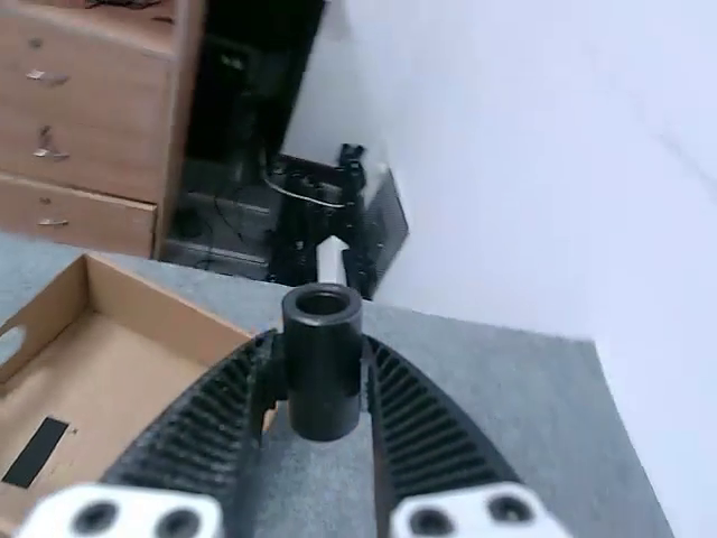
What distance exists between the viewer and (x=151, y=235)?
3.773ft

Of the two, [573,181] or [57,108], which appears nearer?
[573,181]

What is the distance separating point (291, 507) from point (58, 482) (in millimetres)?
167

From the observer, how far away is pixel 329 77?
1.390m

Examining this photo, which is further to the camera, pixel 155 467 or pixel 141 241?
pixel 141 241

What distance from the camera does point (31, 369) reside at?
40.3cm

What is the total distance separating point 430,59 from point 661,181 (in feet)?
2.247

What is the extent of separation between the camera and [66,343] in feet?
1.390

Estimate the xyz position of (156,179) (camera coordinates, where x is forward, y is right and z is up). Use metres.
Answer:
(1.078, -0.411, 0.174)

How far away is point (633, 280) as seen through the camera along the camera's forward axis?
566 millimetres

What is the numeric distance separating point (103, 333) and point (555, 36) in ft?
2.247

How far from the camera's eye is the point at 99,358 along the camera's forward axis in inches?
16.66

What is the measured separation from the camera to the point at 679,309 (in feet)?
1.681

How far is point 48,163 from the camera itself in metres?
1.040

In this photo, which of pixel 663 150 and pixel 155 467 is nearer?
pixel 155 467

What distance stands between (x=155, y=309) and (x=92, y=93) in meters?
0.705

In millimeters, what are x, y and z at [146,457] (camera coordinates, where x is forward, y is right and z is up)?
(86, -35, -33)

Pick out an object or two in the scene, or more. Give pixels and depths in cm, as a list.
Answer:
- short black cylindrical sleeve (323, 392): 12.4 cm
- open brown cardboard box (136, 337): 44.4 cm
